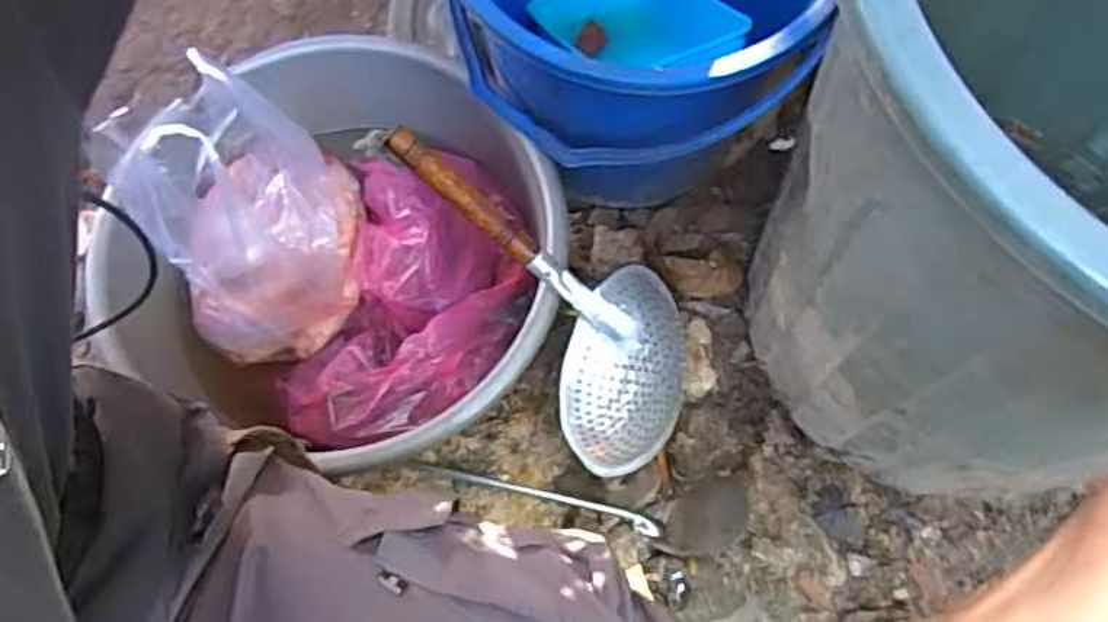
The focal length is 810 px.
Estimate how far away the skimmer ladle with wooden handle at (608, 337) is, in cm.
71.6
